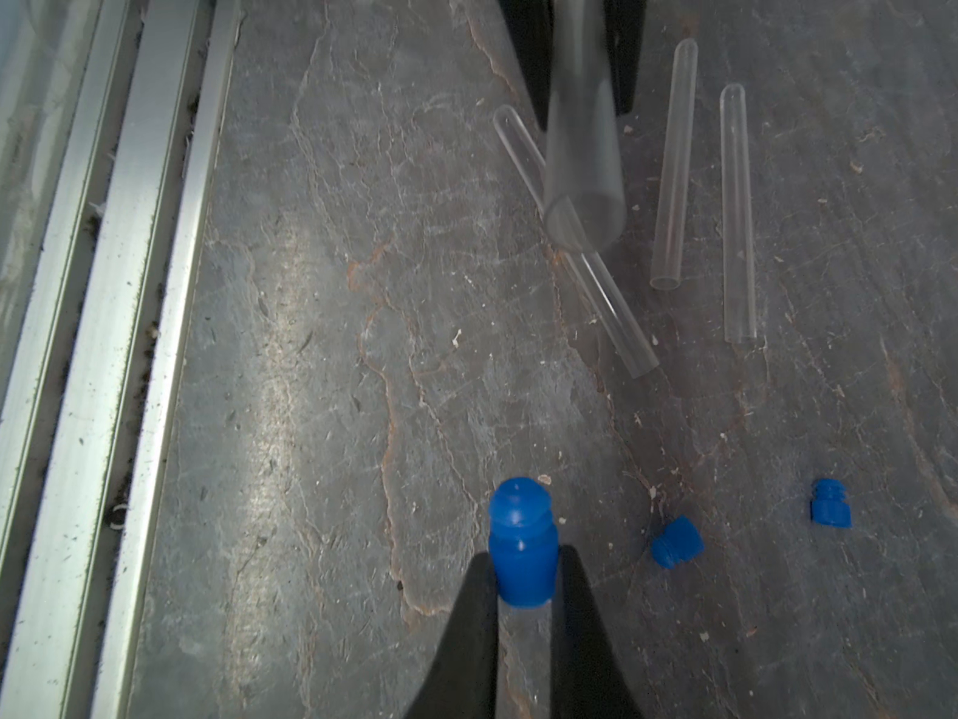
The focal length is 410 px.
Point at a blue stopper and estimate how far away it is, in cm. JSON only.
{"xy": [522, 540], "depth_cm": 8.5}
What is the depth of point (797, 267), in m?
0.240
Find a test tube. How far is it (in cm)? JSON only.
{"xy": [732, 102], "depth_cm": 25.4}
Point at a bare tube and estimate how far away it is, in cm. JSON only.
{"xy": [680, 120], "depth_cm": 24.5}
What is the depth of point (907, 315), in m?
0.248
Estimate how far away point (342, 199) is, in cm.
20.0
